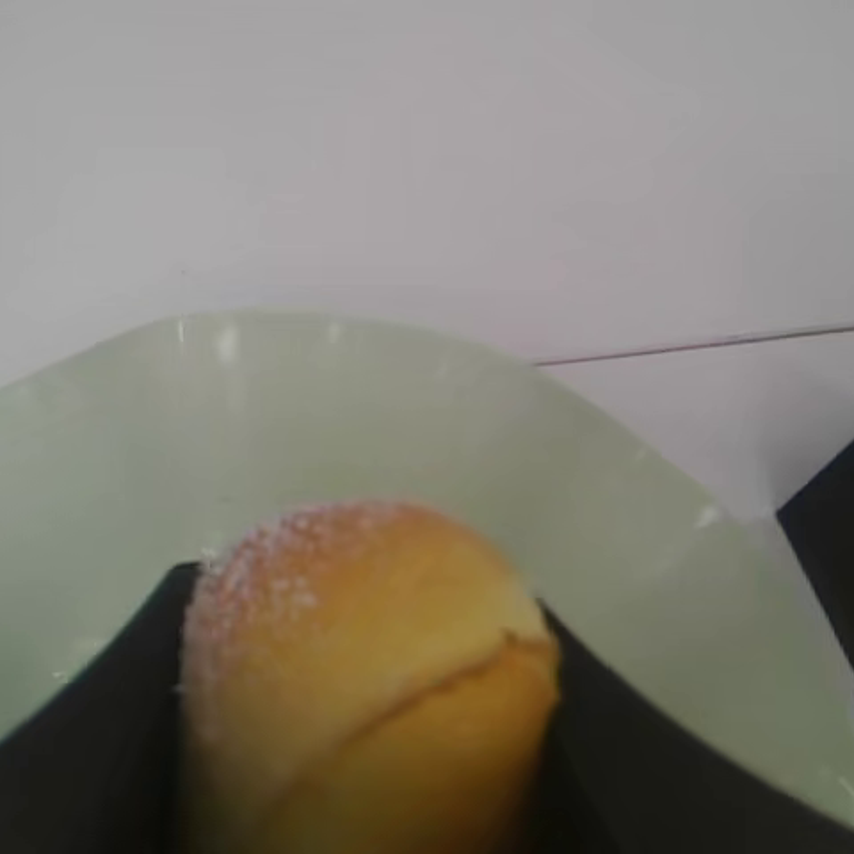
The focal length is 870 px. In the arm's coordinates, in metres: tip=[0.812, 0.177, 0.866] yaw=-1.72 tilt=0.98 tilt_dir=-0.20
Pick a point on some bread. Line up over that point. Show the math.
Bread: pixel (298, 751)
Going straight down, the gripper lands at: (295, 789)
Gap right in the picture: about -0.008 m
Gap up in the picture: about -0.023 m (as if seen from straight overhead; perspective puts the point's pixel above the landing spot)
Picture right, in the arm's axes = (cos(yaw), sin(yaw)) = (cos(-1.72), sin(-1.72)) = (-0.149, -0.989)
Picture up, in the arm's axes = (-sin(yaw), cos(yaw)) = (0.989, -0.149)
Move = gap right * picture right + gap up * picture up = -0.008 * (-0.149, -0.989) + (-0.023) * (0.989, -0.149) = (-0.022, 0.011) m
Goal = tip + move = (0.812, 0.177) + (-0.022, 0.011) = (0.790, 0.188) m
Distance to move = sqrt((-0.022)^2 + 0.011^2) = 0.025 m
Lined up before the move (within 0.02 m)? 0.025 >= 0.02, so no
